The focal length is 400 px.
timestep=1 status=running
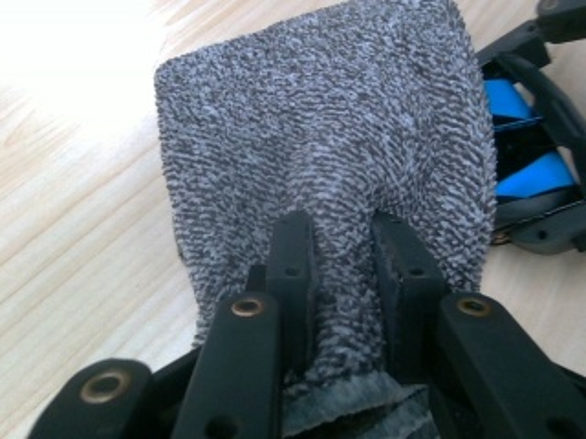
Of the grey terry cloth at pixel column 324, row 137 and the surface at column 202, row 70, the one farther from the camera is the surface at column 202, row 70.
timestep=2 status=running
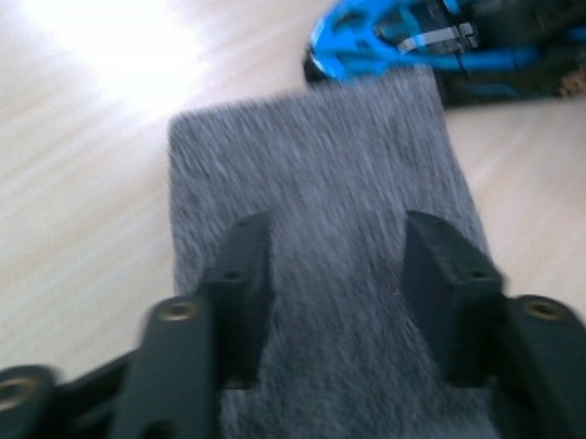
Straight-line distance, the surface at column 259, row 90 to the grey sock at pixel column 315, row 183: 8.1 centimeters.
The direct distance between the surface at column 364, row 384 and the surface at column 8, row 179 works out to 16.6 centimeters.
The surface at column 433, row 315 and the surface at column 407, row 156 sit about 8.3 centimeters from each other.
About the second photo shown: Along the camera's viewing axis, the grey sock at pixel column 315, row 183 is 13.5 centimeters out.
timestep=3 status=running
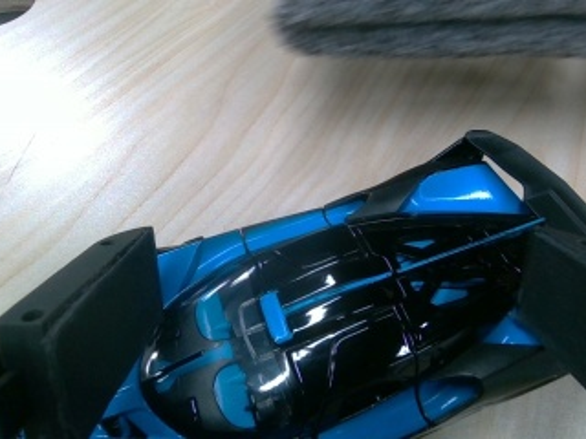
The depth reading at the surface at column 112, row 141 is 15.8 centimeters.
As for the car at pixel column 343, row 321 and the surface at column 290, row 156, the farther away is the surface at column 290, row 156.
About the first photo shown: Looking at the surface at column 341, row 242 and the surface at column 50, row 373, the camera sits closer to the surface at column 341, row 242.
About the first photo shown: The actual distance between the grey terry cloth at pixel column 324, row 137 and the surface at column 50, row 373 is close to 12.3 centimeters.
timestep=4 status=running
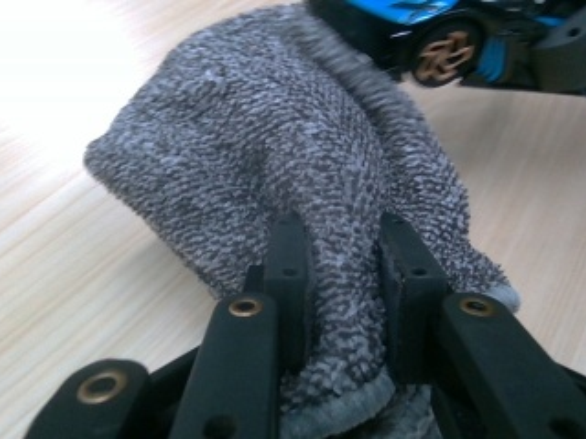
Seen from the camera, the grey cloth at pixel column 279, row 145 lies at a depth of 9.9 centimeters.
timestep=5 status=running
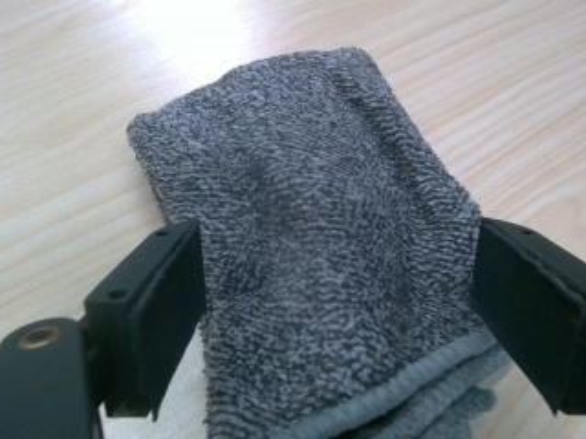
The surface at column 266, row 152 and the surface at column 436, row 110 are 11.1 centimeters apart.
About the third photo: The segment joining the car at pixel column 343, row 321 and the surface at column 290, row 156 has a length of 8.6 centimeters.
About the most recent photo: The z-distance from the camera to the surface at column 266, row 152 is 10.7 centimeters.
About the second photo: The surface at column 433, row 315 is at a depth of 7.7 centimeters.
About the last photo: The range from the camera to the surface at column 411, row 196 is 10.7 centimeters.
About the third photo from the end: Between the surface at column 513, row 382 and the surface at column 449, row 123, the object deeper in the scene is the surface at column 449, row 123.
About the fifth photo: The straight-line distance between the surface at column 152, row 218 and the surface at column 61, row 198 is 3.9 centimeters.
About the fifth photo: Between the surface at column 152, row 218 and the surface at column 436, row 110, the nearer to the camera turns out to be the surface at column 152, row 218.
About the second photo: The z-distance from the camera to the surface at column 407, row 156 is 14.7 centimeters.
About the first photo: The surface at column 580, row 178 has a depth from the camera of 13.2 centimeters.
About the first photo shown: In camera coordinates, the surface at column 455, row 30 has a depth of 11.8 centimeters.
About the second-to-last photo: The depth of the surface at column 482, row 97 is 23.7 centimeters.
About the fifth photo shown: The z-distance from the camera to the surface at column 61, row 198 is 15.8 centimeters.
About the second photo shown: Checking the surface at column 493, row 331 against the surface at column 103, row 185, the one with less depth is the surface at column 493, row 331.
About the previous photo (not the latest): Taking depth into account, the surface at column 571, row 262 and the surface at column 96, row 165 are 19.6 centimeters apart.
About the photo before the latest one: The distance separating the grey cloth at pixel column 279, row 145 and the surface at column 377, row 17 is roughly 5.6 centimeters.
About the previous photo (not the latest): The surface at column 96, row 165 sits 10.8 centimeters from the camera.
